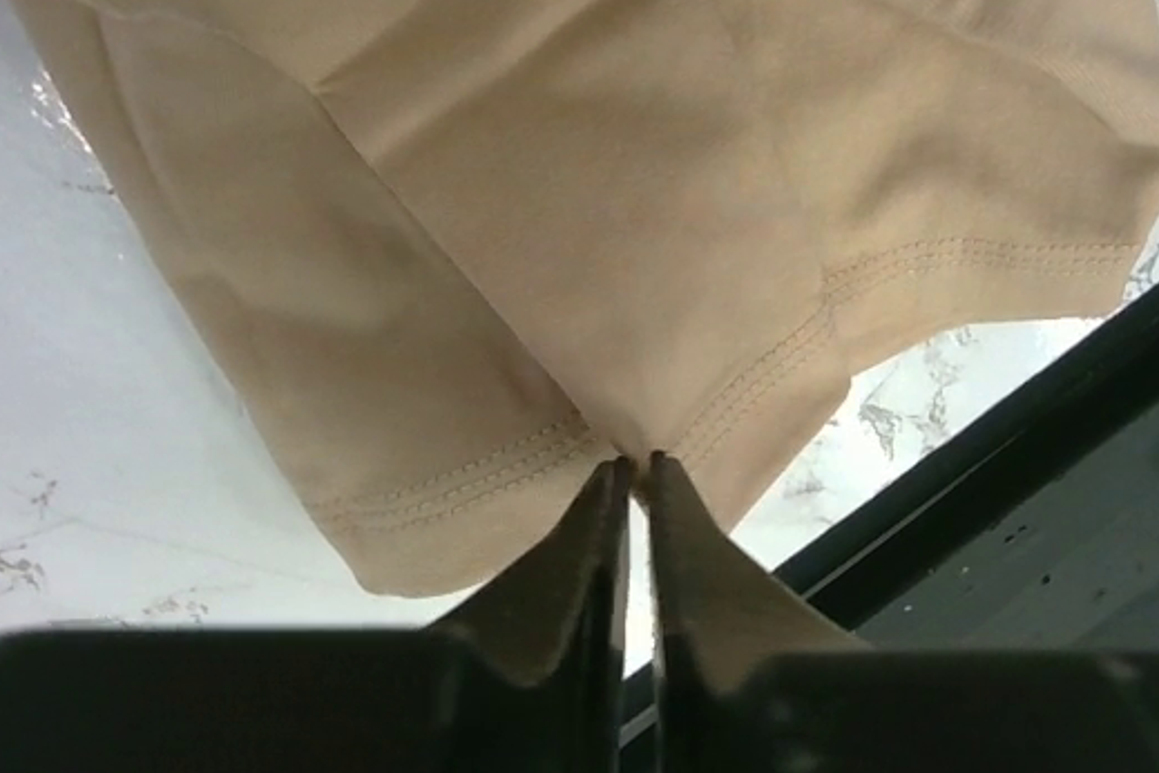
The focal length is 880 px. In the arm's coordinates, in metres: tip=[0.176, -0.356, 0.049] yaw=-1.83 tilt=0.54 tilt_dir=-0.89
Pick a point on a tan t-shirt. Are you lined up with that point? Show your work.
Tan t-shirt: pixel (657, 208)
Where the gripper would land: (574, 379)
Gap right in the image ≈ 0.007 m
Gap up in the image ≈ 0.043 m
Image right, in the arm's axes = (cos(yaw), sin(yaw)) = (cos(-1.83), sin(-1.83)) = (-0.256, -0.967)
Image up, in the arm's axes = (-sin(yaw), cos(yaw)) = (0.967, -0.256)
Move = gap right × image right + gap up × image up = 0.007 × (-0.256, -0.967) + 0.043 × (0.967, -0.256) = (0.040, -0.018) m
Goal = tip + move = (0.176, -0.356) + (0.040, -0.018) = (0.216, -0.374) m
Length of the move = √(0.040² + (-0.018)²) = 0.044 m
Lined up (within 0.02 m)? 0.044 ≥ 0.02, so no
